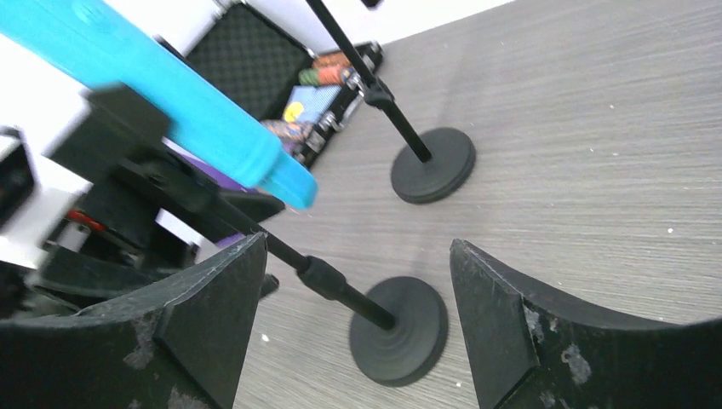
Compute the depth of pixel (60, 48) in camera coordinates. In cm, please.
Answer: 13.4 centimetres
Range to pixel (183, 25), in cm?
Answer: 76.1 centimetres
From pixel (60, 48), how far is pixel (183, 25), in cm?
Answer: 75.2 centimetres
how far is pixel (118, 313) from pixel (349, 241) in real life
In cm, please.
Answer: 41.8 centimetres
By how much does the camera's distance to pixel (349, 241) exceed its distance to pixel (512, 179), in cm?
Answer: 9.2 centimetres
